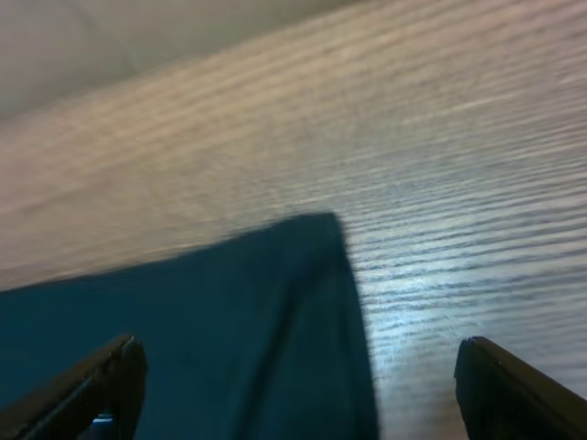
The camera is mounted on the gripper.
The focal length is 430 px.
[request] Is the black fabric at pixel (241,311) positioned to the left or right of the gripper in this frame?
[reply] Left.
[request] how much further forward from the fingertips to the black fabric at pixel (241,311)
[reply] 88 mm in the pointing direction.
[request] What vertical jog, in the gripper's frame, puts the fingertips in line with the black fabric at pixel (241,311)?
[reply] Go 58 mm down.
